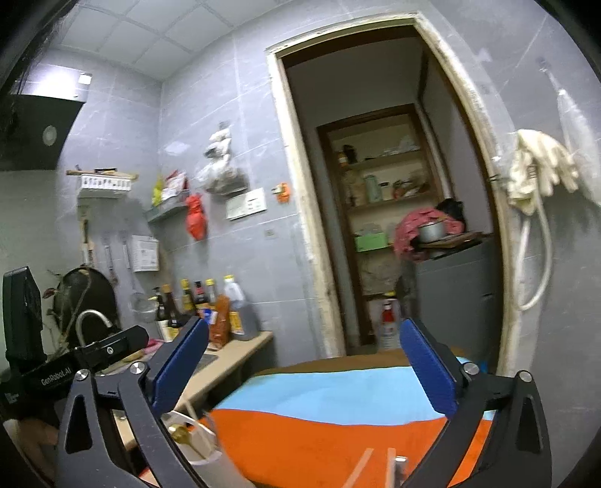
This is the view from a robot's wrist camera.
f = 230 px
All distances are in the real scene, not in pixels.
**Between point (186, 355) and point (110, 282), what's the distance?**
It comes to 0.99 metres.

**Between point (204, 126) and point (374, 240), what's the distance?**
It comes to 1.48 metres.

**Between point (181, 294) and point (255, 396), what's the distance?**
It comes to 0.77 metres.

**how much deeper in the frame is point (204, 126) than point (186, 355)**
Around 0.81 metres, I think.

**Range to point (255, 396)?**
Depth: 0.43 metres.

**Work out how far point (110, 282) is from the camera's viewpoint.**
It's about 0.72 metres away.

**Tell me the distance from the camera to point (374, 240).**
I'd say 1.82 metres.

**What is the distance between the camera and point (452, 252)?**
0.95 metres, roughly.

